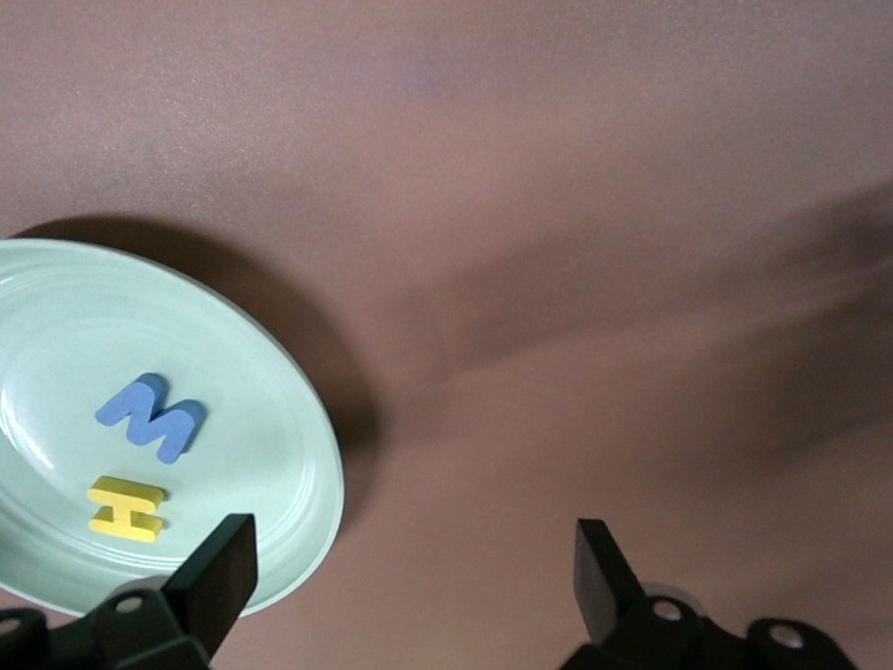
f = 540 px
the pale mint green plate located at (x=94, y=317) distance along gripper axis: 0.06 meters.
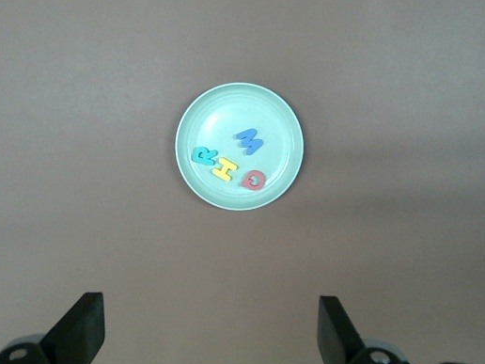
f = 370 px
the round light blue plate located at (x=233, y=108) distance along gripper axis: 0.43 meters.
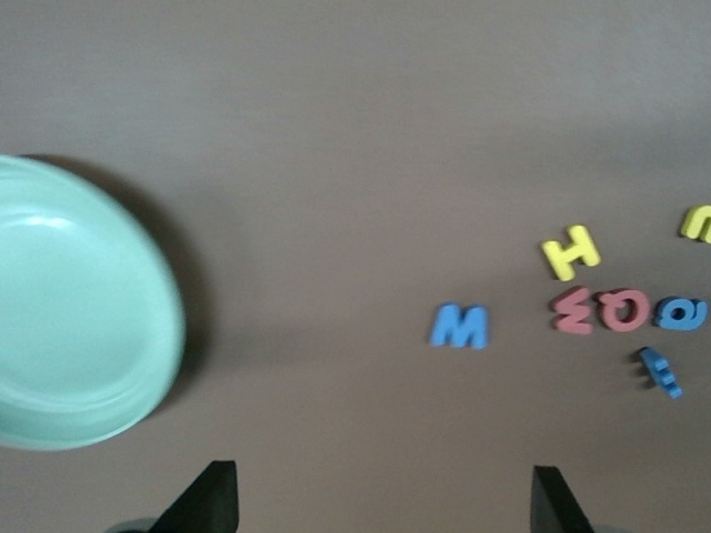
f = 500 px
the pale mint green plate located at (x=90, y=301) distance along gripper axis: 0.18 meters.
